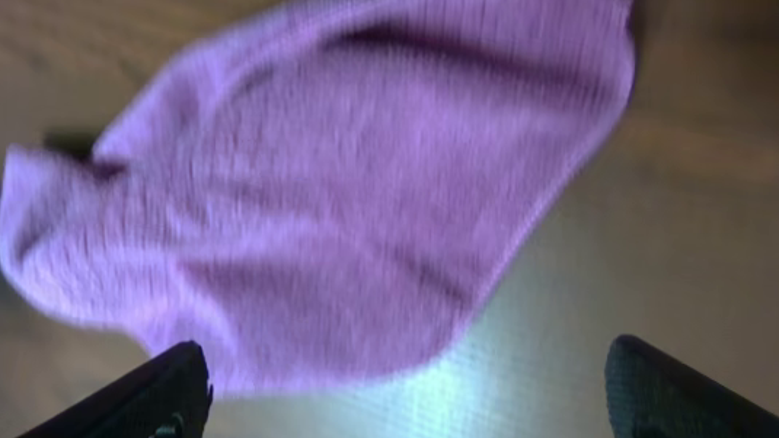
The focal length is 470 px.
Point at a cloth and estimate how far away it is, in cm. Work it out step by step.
Location: (290, 219)
Opposite edges: (289, 3), (367, 379)
Size in the image = √((367 − 289)² + (379 − 3)²) = 384 px
True size ≈ 17.1 cm
Depth = focal length × true size / size in the image = 470 × 17.1 / 384 = 20.9 cm
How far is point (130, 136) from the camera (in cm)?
23.2
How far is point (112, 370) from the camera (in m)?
0.300
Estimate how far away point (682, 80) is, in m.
0.157
